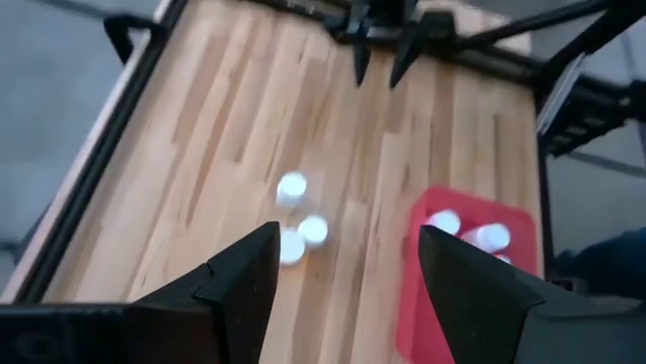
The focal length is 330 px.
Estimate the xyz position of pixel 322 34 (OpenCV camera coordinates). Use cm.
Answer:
(-0.6, -29.6, 64.3)

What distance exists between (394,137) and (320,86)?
16.3 cm

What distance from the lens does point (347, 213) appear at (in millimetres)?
525

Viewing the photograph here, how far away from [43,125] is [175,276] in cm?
125.0

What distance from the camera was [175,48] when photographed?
1.862 feet

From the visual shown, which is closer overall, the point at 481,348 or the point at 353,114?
the point at 481,348

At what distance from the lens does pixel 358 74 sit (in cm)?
48.2

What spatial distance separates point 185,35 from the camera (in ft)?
1.902

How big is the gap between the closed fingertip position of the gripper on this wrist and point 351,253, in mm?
405

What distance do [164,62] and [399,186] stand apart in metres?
0.455

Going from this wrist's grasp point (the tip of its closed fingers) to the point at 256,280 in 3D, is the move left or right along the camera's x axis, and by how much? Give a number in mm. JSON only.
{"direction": "left", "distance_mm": 27}

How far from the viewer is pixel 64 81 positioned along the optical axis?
133.1 centimetres

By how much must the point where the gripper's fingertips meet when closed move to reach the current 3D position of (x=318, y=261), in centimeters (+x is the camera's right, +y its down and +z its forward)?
(-2.0, 9.5, 38.2)

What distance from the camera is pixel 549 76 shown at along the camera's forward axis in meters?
0.662

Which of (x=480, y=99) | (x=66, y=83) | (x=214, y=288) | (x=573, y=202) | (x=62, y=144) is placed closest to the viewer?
(x=214, y=288)

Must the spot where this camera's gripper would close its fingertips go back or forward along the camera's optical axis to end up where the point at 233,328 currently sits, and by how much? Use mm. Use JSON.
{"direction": "back", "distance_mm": 44}

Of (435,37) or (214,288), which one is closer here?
(214,288)

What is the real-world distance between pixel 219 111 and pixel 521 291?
1.786 ft

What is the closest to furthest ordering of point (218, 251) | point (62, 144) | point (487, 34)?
1. point (218, 251)
2. point (487, 34)
3. point (62, 144)

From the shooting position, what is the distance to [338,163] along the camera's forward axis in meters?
0.553

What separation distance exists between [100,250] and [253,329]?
46.3cm

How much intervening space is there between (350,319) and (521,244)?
0.290m

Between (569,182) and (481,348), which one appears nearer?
(481,348)

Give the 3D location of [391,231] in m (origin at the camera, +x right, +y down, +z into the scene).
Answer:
(0.106, 0.074, 0.529)

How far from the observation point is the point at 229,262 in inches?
2.97

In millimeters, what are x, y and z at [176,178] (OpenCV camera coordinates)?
(-225, -10, 492)

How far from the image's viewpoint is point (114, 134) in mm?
487
